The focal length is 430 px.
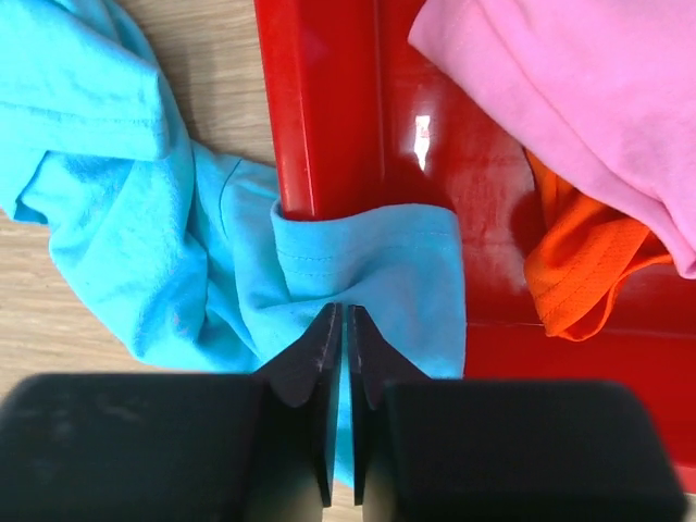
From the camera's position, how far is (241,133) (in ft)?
0.723

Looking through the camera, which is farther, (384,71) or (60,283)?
(60,283)

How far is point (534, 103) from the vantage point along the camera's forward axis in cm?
16.1

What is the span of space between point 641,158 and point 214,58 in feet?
0.629

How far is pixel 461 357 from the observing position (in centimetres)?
15.8

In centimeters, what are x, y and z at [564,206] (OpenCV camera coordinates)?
(8.6, -2.2, 17.0)

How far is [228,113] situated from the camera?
21.8 centimetres

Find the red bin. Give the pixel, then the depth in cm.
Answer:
(315, 109), 13.4 cm

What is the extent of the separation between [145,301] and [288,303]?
0.105 metres

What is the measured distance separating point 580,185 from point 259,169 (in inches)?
5.72

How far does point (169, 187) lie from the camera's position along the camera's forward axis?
0.674 ft

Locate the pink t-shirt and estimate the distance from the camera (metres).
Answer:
[566,98], 0.156 metres

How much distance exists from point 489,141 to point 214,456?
0.185 meters

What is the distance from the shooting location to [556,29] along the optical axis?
146mm

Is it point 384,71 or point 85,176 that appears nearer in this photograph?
point 384,71

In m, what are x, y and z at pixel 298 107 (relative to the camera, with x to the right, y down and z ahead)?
(-0.016, -0.047, 0.129)

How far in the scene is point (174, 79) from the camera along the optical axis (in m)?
0.219

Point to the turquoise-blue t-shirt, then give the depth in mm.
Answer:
[119, 207], 209 mm

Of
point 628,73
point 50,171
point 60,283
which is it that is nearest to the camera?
point 628,73

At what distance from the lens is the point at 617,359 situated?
0.188 metres
